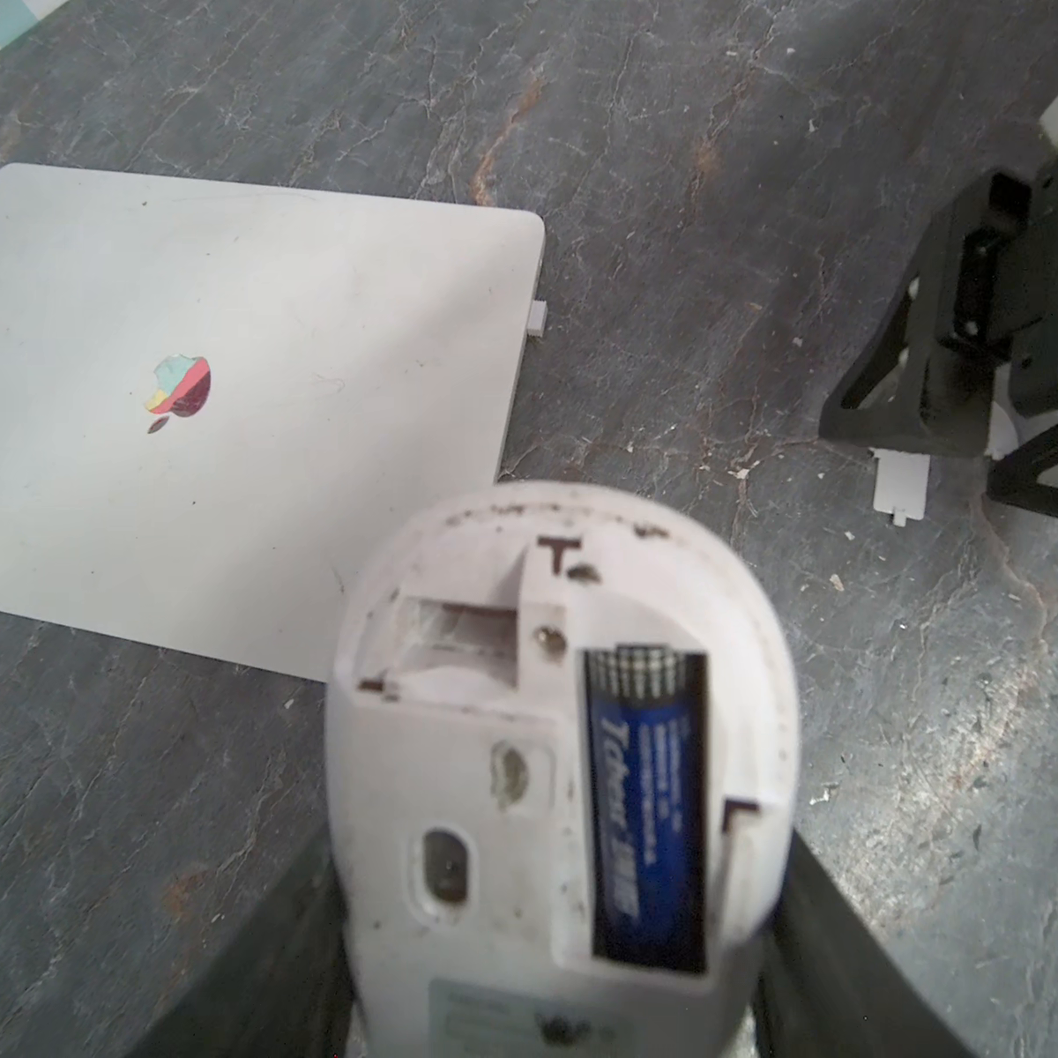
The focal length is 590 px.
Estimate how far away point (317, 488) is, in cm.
25.5
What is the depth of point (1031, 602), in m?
0.224
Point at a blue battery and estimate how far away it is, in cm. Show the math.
Pixel: (644, 681)
Opposite edges: (644, 645), (646, 965)
Apparent span = sqrt((646 - 644)^2 + (965 - 645)^2) = 320 px
Physical span: about 3.7 cm
Depth = focal length * physical span / apparent span = 590 * 3.7 / 320 = 6.8 cm
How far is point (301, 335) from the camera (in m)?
0.277
